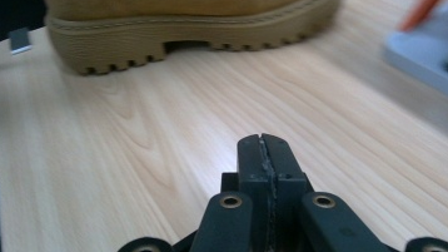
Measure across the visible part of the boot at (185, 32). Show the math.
Actual span: about 23.9 cm
Endpoints: (49, 32), (314, 32)
Span in the image = 314 - 49 = 265 px
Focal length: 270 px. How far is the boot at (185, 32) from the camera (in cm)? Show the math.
Depth = focal length * actual span / span in the image = 270 * 23.9 / 265 = 24.4 cm
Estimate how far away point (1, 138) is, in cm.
21.3
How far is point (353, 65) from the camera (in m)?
0.237
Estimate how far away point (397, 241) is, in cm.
14.3
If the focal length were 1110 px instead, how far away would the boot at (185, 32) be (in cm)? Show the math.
Depth = focal length * actual span / span in the image = 1110 * 23.9 / 265 = 100.1 cm
